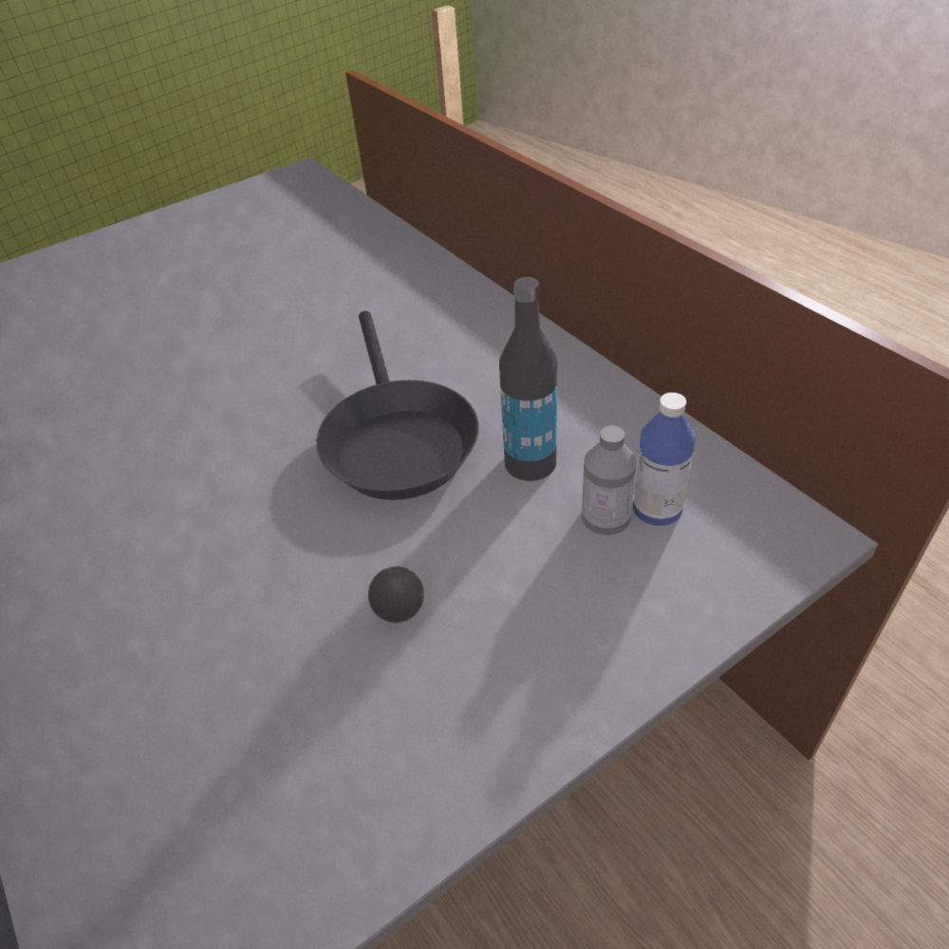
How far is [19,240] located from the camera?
8.902ft

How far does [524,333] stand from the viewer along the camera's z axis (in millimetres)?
972

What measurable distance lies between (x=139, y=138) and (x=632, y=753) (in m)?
2.672

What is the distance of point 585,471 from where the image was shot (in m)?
0.997

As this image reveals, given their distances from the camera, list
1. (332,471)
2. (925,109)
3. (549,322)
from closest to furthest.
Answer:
1. (332,471)
2. (549,322)
3. (925,109)

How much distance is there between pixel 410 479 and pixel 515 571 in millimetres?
226

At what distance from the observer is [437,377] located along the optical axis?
1.309 m

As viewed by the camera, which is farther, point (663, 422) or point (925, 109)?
point (925, 109)

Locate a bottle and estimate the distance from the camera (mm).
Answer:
[608,483], 976 mm

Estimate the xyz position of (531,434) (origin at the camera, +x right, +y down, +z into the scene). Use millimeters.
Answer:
(78, -55, 1061)

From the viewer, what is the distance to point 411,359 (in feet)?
4.425

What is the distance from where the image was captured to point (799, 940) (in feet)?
4.587

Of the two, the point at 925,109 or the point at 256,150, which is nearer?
the point at 925,109

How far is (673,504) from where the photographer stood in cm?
102.4

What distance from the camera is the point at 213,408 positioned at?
1.291 metres

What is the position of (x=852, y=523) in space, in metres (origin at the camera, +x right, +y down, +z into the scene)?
(0.587, 0.076, 1.218)

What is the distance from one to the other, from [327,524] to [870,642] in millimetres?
916

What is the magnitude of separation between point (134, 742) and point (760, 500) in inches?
33.05
